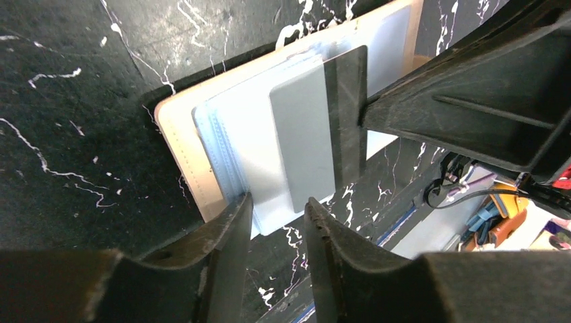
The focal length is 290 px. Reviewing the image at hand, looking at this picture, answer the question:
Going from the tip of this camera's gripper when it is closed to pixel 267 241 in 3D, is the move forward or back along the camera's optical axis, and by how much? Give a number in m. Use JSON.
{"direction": "forward", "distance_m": 0.046}

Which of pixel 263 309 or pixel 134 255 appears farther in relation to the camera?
pixel 263 309

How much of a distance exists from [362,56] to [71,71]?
0.401 ft

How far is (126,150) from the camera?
0.348ft

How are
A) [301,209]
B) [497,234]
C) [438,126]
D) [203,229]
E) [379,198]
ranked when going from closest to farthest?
[203,229] → [438,126] → [301,209] → [379,198] → [497,234]

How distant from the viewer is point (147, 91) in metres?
0.101

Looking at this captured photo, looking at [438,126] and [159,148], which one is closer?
[159,148]

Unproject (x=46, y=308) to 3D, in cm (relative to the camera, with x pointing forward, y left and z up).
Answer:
(2.9, 2.4, -1.5)

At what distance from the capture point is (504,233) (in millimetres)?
720

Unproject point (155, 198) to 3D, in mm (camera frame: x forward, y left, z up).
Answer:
(124, 53, -14)

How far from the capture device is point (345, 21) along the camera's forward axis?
0.142 meters

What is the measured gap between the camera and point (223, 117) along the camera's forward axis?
0.383 feet

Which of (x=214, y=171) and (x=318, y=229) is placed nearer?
(x=318, y=229)

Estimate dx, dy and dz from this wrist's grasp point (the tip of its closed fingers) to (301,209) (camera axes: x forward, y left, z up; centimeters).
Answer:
(2.9, -1.5, -1.0)

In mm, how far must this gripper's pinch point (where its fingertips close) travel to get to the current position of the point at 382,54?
100

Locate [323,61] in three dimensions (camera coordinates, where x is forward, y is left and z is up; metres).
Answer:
(0.132, -0.020, 0.047)

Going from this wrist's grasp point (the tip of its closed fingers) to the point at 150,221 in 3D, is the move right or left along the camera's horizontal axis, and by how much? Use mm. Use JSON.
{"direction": "left", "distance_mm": 55}

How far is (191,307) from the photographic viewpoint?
0.058 m

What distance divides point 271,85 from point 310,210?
0.055 metres

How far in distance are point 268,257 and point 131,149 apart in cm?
13.0

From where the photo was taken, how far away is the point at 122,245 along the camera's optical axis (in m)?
0.125

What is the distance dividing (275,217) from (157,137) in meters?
0.082

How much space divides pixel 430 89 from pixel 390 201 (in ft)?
0.629

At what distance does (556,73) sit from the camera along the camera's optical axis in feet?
0.393

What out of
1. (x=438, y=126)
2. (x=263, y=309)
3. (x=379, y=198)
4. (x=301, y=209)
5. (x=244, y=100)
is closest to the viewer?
(x=244, y=100)

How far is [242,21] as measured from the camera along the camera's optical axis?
11.0cm

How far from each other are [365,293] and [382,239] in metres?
0.329
